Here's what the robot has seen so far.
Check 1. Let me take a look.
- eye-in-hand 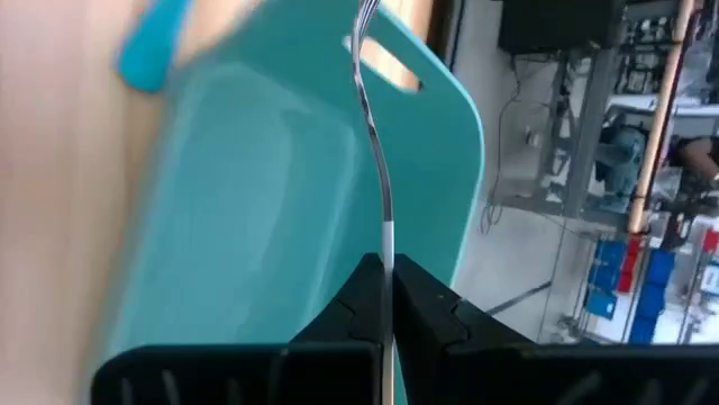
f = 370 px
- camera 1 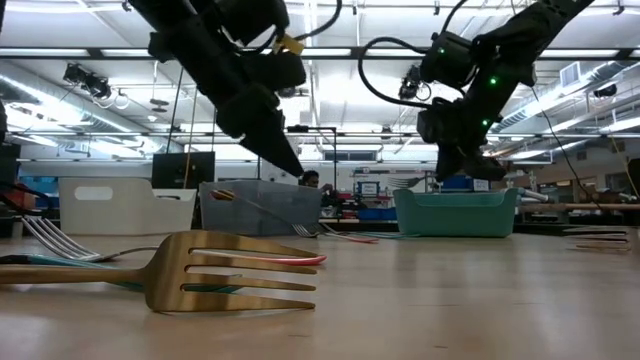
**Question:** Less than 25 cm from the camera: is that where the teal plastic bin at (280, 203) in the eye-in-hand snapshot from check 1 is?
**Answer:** Yes

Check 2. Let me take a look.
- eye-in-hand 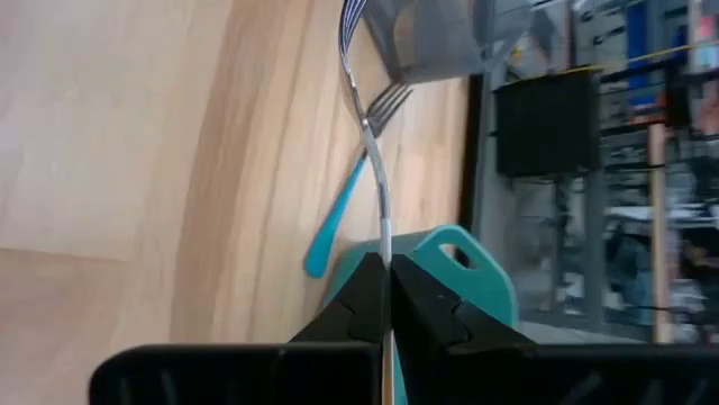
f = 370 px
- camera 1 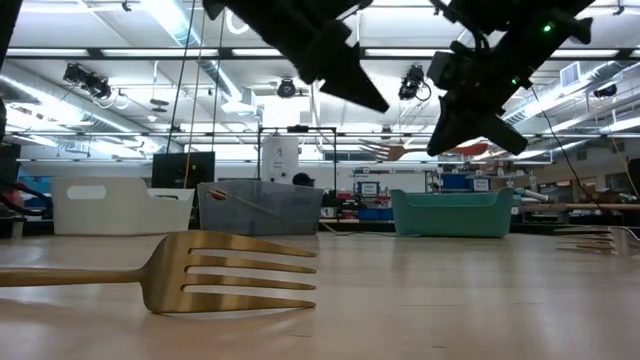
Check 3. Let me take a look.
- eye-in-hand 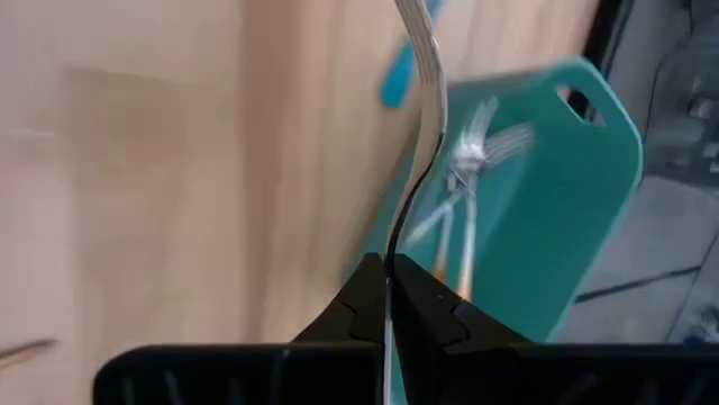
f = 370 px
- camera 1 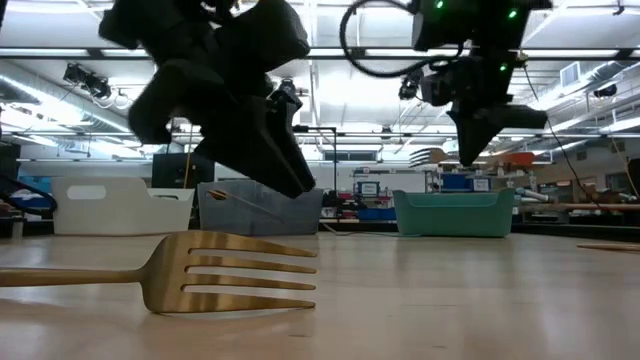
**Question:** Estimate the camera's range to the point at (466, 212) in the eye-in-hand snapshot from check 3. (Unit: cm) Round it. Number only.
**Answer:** 27

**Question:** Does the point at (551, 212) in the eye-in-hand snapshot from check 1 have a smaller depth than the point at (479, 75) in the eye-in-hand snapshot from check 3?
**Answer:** No

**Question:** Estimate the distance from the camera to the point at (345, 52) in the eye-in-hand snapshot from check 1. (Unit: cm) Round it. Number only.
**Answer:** 15

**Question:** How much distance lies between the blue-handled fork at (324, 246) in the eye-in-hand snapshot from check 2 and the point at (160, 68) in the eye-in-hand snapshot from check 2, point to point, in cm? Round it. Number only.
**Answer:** 14

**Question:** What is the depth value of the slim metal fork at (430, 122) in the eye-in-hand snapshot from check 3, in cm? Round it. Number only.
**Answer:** 11

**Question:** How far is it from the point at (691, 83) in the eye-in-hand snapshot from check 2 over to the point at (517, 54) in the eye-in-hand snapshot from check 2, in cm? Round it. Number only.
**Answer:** 105

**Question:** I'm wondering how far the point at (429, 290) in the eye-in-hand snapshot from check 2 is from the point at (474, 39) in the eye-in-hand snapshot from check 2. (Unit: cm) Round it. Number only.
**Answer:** 23

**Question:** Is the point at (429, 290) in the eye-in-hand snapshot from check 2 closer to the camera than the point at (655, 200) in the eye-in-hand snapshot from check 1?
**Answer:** Yes

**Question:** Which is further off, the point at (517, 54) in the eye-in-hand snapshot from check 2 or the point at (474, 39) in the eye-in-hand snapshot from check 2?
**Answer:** point at (517, 54) in the eye-in-hand snapshot from check 2

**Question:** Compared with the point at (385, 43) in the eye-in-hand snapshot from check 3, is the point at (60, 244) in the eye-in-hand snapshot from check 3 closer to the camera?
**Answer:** Yes

